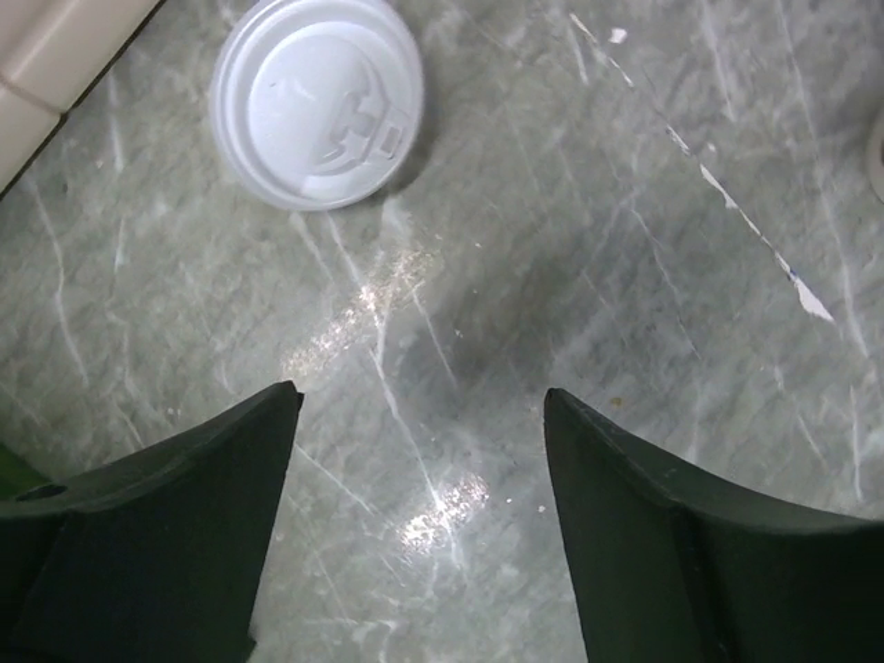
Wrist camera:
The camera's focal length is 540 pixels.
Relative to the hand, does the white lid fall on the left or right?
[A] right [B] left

B

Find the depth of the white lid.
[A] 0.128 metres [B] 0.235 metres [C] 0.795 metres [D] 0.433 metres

B

